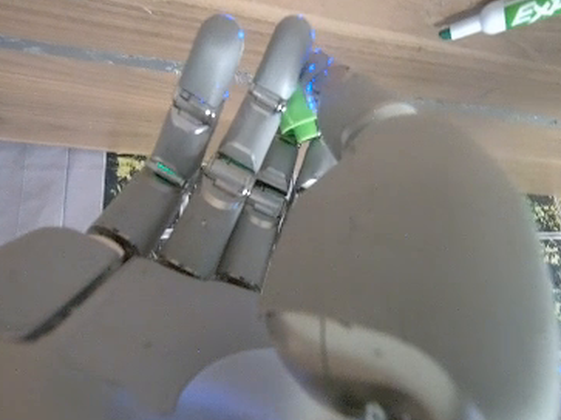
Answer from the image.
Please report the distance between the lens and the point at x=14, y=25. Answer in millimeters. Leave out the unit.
236
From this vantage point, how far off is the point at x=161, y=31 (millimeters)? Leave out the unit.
238
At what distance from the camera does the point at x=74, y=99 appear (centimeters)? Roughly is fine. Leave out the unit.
34
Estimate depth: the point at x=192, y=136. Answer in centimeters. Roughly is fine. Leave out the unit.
10
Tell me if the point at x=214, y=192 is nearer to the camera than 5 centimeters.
Nope
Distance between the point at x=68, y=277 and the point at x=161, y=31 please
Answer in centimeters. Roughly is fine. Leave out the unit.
22
